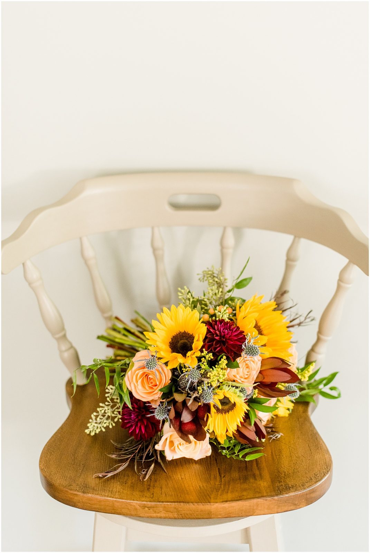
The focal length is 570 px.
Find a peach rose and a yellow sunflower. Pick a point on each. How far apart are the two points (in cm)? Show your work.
Peach rose: pixel (182, 446), depth ≈ 82.2 cm
Yellow sunflower: pixel (265, 327), depth ≈ 83.4 cm
Difference across the image ≈ 20.8 cm
Depth difference = 83.4 − 82.2 = 1.2 cm
Distance = √(difference across the image² + depth difference²) = √(20.8² + 1.2²) = 20.8 cm
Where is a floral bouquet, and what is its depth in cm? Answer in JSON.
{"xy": [203, 377], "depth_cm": 78.0}
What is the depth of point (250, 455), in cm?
84.1
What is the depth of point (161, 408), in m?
0.802
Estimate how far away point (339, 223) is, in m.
0.913
